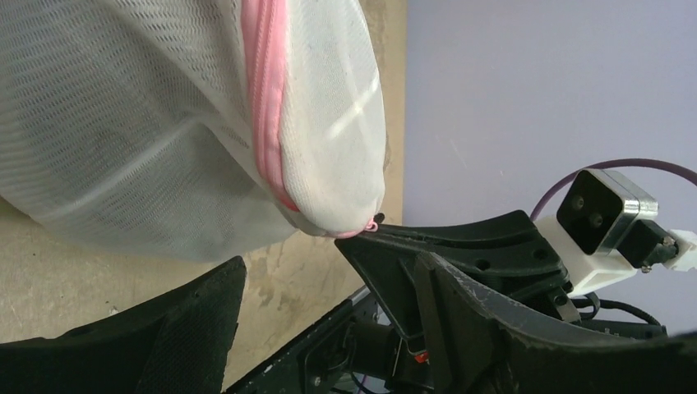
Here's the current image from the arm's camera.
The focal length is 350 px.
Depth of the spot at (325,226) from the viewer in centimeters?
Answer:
14.2cm.
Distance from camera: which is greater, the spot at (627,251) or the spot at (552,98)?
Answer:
The spot at (552,98).
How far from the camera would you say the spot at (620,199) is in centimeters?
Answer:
19.0cm.
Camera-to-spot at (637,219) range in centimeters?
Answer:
19.0cm.
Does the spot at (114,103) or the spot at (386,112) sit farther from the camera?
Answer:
The spot at (386,112).
